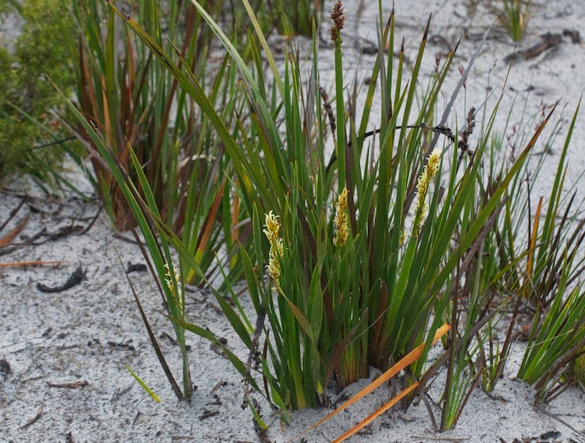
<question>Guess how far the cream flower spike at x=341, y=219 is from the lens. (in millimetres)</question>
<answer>913 mm, roughly.</answer>
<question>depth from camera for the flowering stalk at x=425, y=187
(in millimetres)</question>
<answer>It's about 942 mm away.</answer>
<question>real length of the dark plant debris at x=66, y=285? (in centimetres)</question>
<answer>I make the dark plant debris at x=66, y=285 about 5.9 cm.</answer>
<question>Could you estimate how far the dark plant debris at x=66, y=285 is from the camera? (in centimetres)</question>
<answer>The camera is 133.4 cm from the dark plant debris at x=66, y=285.</answer>
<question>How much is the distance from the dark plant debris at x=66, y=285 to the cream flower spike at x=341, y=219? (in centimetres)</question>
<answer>Roughly 53.7 cm.</answer>
